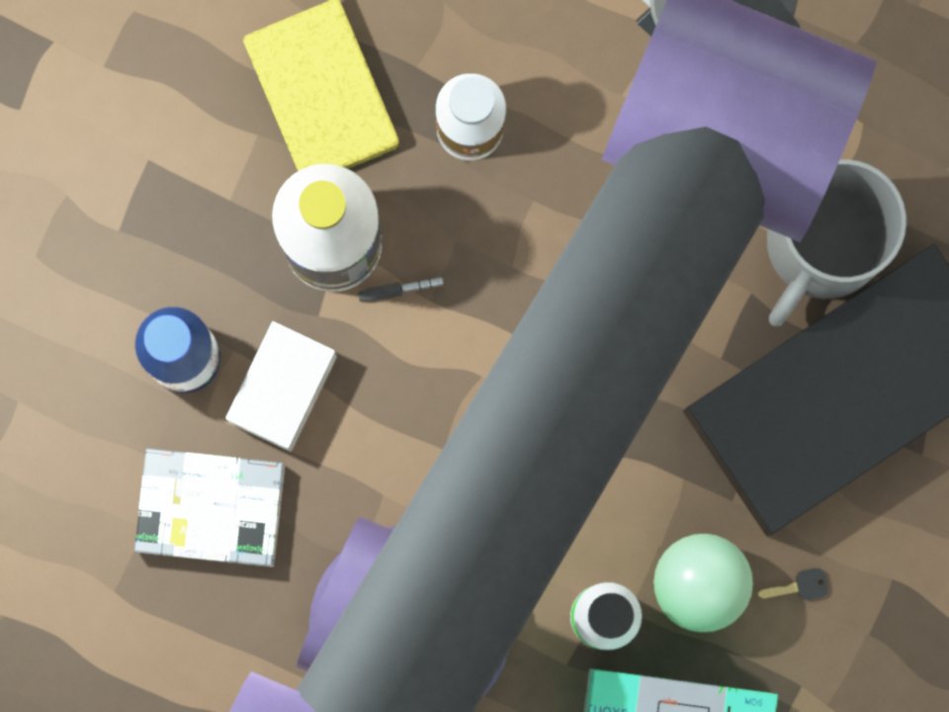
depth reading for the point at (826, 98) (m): 1.67
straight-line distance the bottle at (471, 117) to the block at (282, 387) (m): 0.23
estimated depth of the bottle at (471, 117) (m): 2.15
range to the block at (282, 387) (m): 2.20
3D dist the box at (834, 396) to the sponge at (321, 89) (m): 0.41
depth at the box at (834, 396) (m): 2.21
